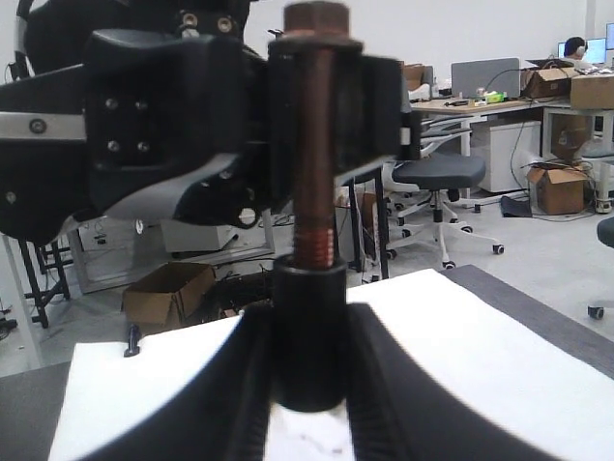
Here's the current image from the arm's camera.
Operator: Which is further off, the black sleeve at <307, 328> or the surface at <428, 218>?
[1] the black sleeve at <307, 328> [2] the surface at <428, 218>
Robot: [2]
